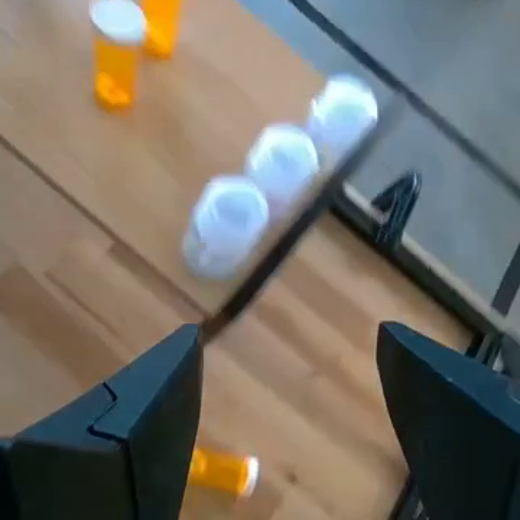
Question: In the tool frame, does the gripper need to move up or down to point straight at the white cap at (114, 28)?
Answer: up

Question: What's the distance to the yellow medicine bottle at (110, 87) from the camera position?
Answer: 26.2 cm

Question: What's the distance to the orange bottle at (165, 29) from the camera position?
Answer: 28.3 cm

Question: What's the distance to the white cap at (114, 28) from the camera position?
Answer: 22.6 cm

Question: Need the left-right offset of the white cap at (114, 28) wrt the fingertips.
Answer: 7.8 cm left

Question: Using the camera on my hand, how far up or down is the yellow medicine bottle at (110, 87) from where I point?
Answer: 5.4 cm up

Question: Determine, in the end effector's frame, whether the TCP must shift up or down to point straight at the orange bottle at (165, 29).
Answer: up

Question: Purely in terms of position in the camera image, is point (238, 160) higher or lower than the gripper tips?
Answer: higher

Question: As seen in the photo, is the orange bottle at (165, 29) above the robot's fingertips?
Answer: yes

